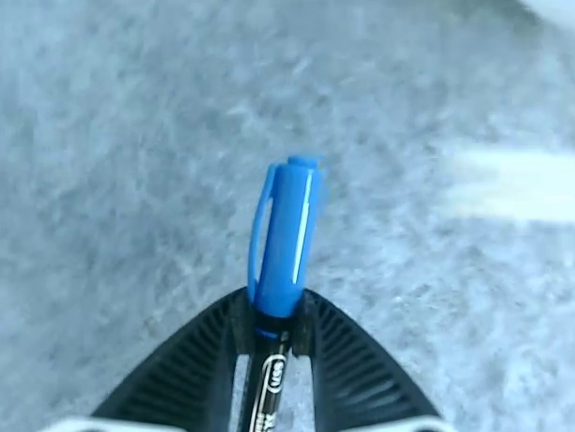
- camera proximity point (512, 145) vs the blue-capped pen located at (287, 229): The blue-capped pen located at (287, 229).
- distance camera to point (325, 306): 11.8 cm.
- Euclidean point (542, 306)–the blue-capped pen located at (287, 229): 13.0 cm.
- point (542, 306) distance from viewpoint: 17.8 cm.
